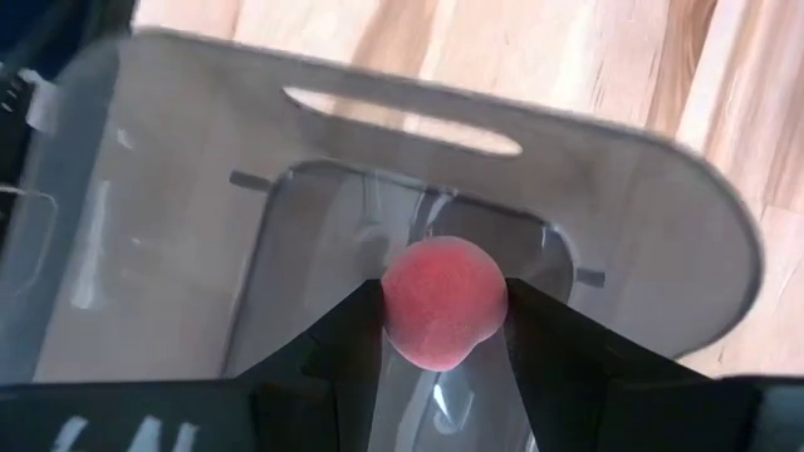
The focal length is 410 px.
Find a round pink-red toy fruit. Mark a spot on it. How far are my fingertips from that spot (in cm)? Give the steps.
Where the fingertips would meet: pixel (449, 295), depth ≈ 10.9 cm
Round pink-red toy fruit: pixel (444, 300), depth ≈ 9.8 cm
Ahead = object depth - fingertip depth = 9.8 - 10.9 = -1.1 cm
Right of the fingertips ≈ -0.2 cm
Down from the fingertips ≈ -0.1 cm
Distance = √(ahead² + right² + down²) = √((-1.1)² + (-0.2)² + (-0.1)²) = 1.1 cm
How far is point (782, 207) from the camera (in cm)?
13.4
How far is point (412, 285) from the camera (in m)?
0.100
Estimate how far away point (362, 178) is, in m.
0.158
